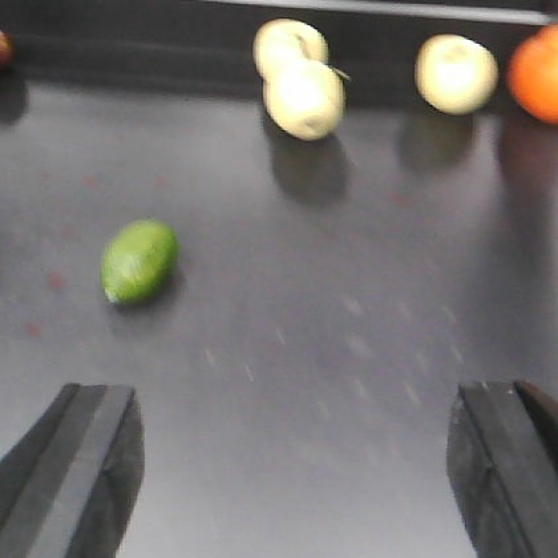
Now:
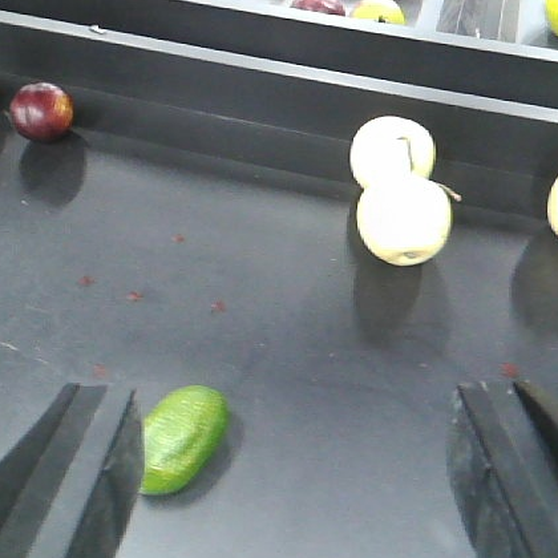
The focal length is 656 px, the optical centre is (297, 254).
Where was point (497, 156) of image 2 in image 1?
[379, 52]
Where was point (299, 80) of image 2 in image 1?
[208, 2]
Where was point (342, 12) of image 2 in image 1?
out of view
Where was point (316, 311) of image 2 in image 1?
[241, 177]
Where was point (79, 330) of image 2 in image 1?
[44, 209]
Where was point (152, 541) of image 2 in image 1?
[128, 336]
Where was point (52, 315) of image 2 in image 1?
[19, 201]
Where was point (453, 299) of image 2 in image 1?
[351, 158]
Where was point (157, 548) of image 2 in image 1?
[133, 339]
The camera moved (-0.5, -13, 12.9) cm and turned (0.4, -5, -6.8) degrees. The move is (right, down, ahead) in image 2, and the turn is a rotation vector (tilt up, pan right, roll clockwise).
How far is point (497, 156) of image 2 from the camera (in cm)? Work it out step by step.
In image 1: (379, 52)
Lens distortion: small
Corrected for the turn = (379, 52) rotated by (-0.4, 5, 6.8) degrees = (461, 68)
Parallax in y = 68 - 156 = -88 px
Pixels from centre = 68 - 254 = -186 px
Depth = (focal length * move down - pixels from centre * move ahead) / parallax = (656 * (-13) - (-186) * 12.9) / (-88) = (-8528 - (-2399.4)) / (-88) = -6128.6 / (-88) = 69.6 cm
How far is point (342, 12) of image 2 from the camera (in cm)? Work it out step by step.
In image 1: out of view, so can't triangulate
Estimated depth ≈ 83.9 cm
